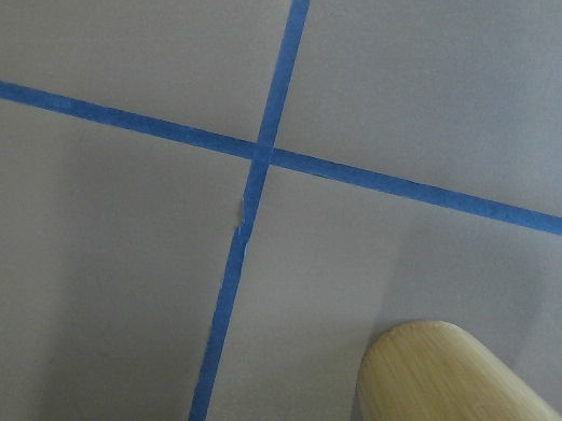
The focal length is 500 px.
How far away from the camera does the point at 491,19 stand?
28.0 centimetres

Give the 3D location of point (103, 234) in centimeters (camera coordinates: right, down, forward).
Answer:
(-10.4, 1.4, 29.1)

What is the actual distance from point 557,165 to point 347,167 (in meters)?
0.119

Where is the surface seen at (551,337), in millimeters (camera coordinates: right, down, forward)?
(157, 74, 292)

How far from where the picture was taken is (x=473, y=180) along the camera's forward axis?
11.27 inches

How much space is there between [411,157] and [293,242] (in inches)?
3.28

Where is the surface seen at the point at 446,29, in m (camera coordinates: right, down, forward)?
(0.093, -0.103, 0.281)

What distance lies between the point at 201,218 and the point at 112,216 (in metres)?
0.052

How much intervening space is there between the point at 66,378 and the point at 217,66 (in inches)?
8.04

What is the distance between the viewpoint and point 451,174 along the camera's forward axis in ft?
0.939

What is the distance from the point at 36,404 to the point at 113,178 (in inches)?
5.64

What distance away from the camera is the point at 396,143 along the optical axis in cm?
28.5

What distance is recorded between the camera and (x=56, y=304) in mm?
294

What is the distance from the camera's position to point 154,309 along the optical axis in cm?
29.3

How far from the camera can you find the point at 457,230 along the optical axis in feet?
0.946

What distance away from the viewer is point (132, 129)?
0.286 meters

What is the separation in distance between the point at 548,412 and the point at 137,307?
214mm

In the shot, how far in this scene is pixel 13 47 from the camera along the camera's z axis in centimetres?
28.4
